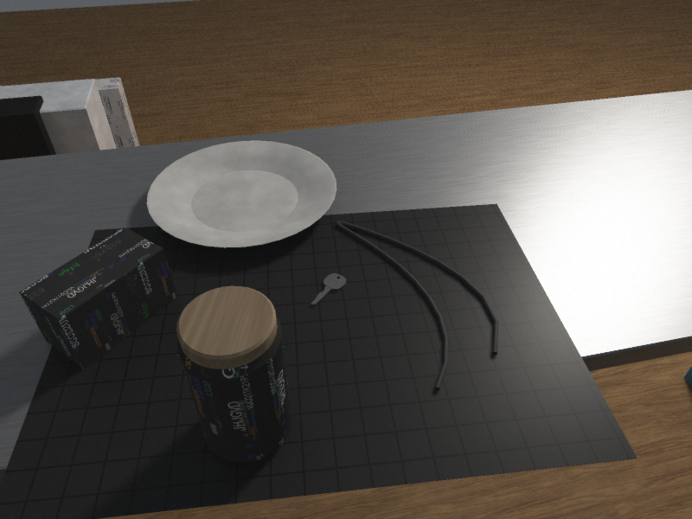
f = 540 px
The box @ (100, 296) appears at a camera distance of 52.6 centimetres.
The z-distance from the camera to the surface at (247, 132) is 284.4 centimetres.
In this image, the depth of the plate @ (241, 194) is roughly 77.0 centimetres.
